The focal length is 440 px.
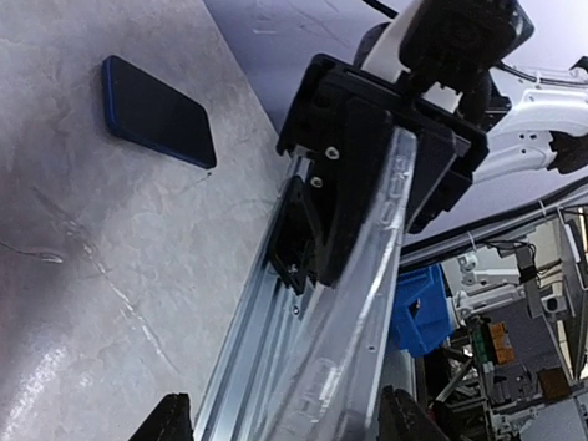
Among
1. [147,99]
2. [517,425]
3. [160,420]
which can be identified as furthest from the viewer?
[517,425]

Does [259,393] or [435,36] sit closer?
[435,36]

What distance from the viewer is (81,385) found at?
208 millimetres

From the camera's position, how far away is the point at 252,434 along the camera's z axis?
32.9 cm

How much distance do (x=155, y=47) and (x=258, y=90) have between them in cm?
30.9

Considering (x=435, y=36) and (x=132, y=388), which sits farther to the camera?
(x=132, y=388)

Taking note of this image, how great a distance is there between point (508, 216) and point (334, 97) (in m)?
0.658

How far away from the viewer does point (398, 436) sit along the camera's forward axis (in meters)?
0.082

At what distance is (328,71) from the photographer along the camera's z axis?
19.9 centimetres

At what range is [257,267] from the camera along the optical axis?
44.5cm

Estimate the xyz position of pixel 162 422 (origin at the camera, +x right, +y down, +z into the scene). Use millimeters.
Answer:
(-26, 41, 80)

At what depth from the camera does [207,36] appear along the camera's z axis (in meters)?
0.528

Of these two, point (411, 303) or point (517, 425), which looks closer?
point (411, 303)

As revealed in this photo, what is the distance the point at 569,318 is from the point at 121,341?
829 mm

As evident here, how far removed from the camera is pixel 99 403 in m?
0.215

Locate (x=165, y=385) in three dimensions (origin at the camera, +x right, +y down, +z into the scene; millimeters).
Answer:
(-83, 109, 268)

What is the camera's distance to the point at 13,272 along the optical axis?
7.59 inches

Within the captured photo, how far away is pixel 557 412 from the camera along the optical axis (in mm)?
2858

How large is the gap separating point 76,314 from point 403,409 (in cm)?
20.0

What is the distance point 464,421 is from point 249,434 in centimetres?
352.2

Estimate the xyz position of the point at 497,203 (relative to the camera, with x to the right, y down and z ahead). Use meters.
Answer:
(0.367, -0.027, 0.737)

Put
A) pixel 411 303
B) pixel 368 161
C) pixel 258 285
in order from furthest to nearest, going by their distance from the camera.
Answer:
pixel 411 303, pixel 258 285, pixel 368 161
